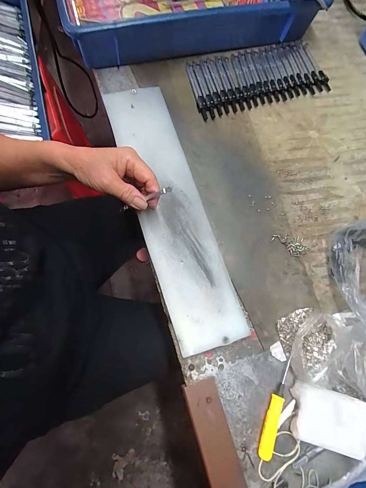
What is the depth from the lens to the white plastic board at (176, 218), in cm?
37.1
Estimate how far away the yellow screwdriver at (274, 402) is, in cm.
31.8
